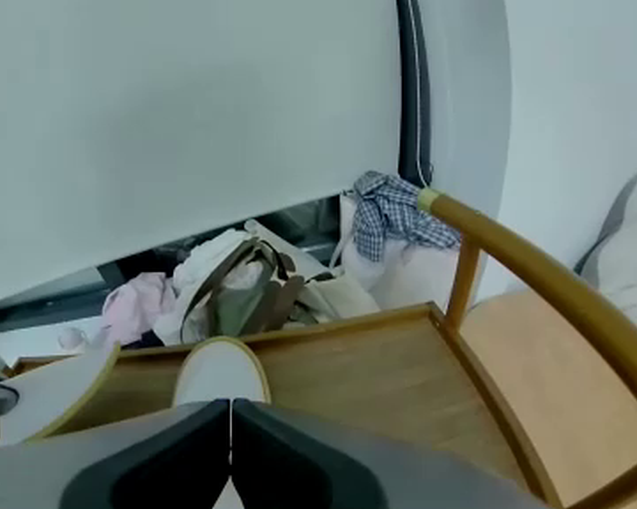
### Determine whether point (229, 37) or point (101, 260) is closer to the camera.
Point (229, 37).

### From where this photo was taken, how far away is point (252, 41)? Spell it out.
Four hundred sixty-four millimetres.

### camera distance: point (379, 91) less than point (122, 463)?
No.

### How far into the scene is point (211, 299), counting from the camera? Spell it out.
Five hundred twenty-two millimetres.

